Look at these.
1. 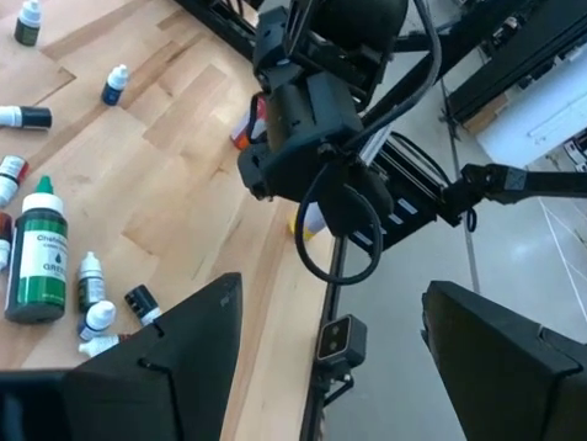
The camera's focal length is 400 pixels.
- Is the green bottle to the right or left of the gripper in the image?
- Left
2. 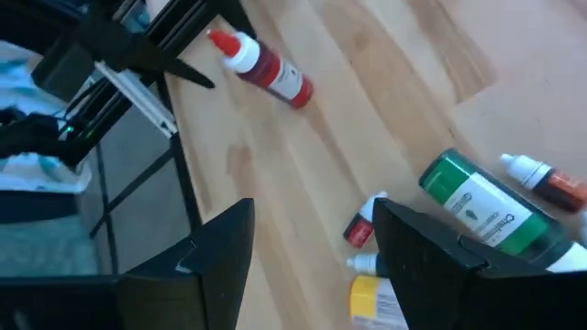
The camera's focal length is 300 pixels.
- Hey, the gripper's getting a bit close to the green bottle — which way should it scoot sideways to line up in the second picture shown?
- Right
